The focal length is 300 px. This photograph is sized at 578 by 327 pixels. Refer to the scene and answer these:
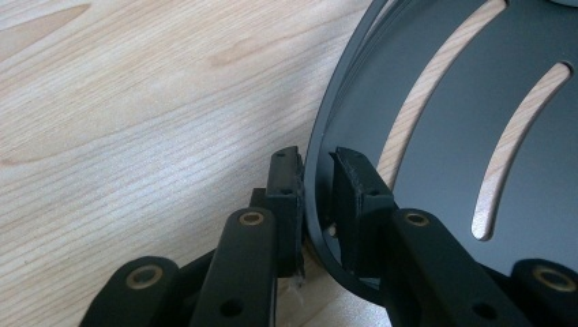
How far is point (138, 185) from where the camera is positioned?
114 mm

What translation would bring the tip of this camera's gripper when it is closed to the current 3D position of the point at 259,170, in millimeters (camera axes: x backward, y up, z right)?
(-2, 5, -21)

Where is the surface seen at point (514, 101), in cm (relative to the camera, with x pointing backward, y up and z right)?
(-12.3, 2.6, 9.5)

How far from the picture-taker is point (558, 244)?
110mm

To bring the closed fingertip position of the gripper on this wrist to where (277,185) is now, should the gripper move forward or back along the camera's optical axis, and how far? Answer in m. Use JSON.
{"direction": "back", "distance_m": 0.037}

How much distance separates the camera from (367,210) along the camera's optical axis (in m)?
0.07

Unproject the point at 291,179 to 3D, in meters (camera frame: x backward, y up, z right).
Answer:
(-0.080, -0.004, 0.000)

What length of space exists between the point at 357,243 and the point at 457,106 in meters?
0.08

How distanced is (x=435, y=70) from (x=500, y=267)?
0.264ft

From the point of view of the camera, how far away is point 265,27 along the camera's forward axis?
0.13 meters

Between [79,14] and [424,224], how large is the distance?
160 mm

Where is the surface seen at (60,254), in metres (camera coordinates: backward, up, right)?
(-0.108, -0.033, -0.084)

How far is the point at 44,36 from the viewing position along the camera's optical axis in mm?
127

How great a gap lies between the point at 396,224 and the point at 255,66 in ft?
0.29

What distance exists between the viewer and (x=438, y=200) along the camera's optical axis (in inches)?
4.48

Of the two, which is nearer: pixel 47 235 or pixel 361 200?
pixel 361 200

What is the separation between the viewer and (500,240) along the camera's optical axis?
11.1 cm

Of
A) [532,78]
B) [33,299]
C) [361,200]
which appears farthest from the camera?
[532,78]

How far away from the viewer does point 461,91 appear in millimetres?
124

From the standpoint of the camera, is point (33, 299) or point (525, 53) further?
point (525, 53)

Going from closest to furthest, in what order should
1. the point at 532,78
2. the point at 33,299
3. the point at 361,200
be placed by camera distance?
the point at 361,200
the point at 33,299
the point at 532,78

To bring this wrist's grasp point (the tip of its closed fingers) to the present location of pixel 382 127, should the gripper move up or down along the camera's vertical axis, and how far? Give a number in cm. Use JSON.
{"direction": "up", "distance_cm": 2.2}

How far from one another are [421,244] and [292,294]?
61 millimetres

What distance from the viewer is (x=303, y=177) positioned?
8.5 cm

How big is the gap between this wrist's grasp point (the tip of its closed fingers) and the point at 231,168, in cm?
3.3

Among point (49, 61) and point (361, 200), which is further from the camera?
point (49, 61)

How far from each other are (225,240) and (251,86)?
77 mm
